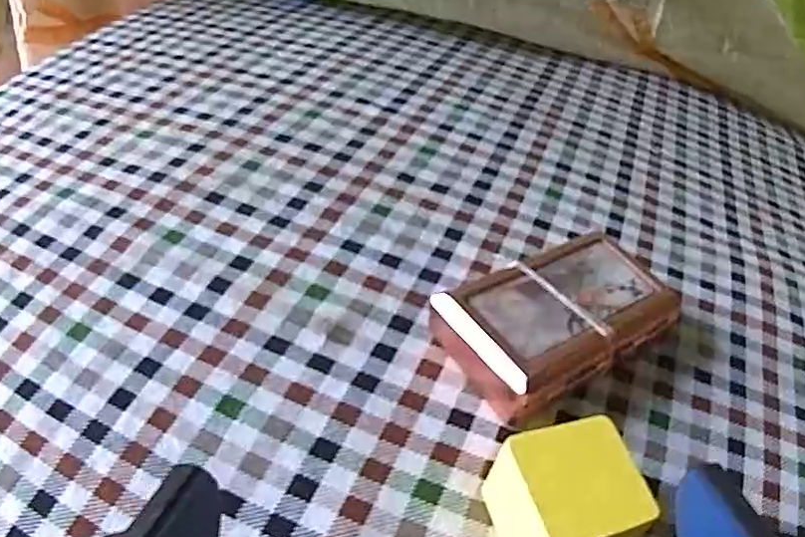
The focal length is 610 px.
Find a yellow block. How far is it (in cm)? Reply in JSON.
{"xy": [566, 496], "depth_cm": 12.3}
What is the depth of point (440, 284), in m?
0.197
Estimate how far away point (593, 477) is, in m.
0.128
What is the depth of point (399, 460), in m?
0.150
